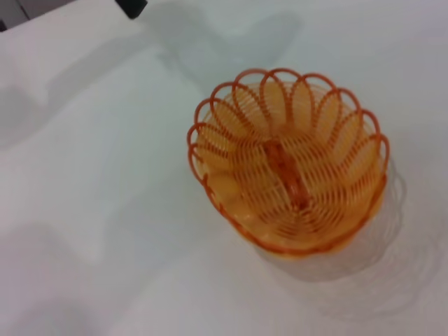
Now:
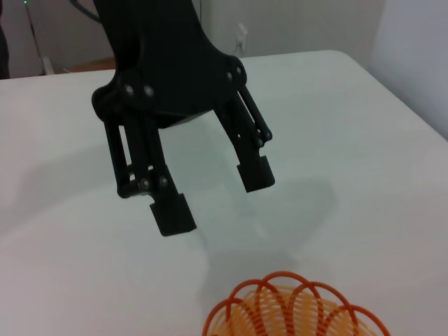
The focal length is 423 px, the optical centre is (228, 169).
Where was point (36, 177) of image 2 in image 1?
[55, 87]
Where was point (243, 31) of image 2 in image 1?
out of view
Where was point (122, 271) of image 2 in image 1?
[138, 126]
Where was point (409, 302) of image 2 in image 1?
[369, 79]
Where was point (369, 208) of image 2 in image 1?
[331, 26]
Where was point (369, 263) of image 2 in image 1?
[333, 64]
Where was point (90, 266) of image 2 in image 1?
[114, 129]
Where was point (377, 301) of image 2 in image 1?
[342, 86]
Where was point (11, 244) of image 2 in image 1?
[51, 133]
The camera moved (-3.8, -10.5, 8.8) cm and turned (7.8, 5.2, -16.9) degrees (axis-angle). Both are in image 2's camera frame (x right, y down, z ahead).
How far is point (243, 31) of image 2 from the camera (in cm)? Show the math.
Match in image 1: out of view, so can't triangulate
Depth by eye ≈ 153.9 cm
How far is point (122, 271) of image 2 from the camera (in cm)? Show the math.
Match in image 1: (138, 126)
Lens distortion: small
With the camera's turn undone = (138, 126) rotated by (-7.8, -5.2, 16.9) degrees = (107, 152)
Parallax in y = 152 - 271 = -119 px
Pixels from centre = 152 - 169 = -17 px
Depth = (focal length × move down - pixels from centre × move ahead) / parallax = (423 × (-10.5) - (-17) × 8.8) / (-119) = (-4441.5 - (-149.6)) / (-119) = -4291.9 / (-119) = 36.1 cm
